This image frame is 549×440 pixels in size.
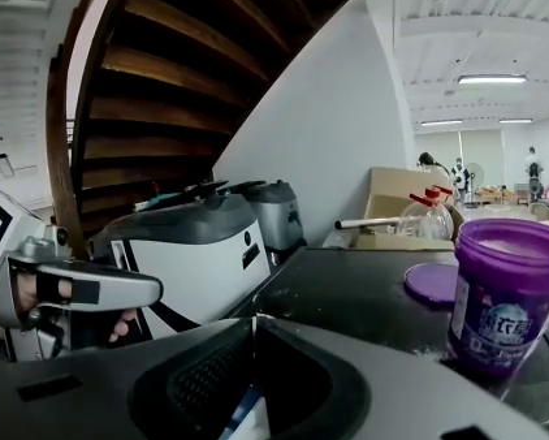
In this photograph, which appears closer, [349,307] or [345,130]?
[349,307]

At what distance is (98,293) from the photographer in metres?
0.112

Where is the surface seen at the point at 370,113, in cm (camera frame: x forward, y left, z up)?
(127.9, -70.5, 76.5)

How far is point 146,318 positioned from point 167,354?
68.6 centimetres

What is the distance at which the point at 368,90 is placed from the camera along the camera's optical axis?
1.231 meters

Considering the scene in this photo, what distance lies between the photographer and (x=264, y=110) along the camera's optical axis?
1.558m

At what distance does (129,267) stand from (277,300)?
1.591 ft

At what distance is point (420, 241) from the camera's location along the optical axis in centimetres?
70.1

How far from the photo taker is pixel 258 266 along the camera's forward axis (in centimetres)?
75.3

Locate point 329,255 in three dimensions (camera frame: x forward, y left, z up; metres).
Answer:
(0.625, -0.179, -0.115)

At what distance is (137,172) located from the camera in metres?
1.340

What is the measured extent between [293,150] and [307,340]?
1.627 metres

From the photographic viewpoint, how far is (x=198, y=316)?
0.523 metres

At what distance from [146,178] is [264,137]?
1068mm

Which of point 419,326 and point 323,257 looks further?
point 323,257

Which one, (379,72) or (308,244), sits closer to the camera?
(379,72)

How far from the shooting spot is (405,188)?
3.948ft

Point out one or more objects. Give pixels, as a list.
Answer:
- tub (510, 297)
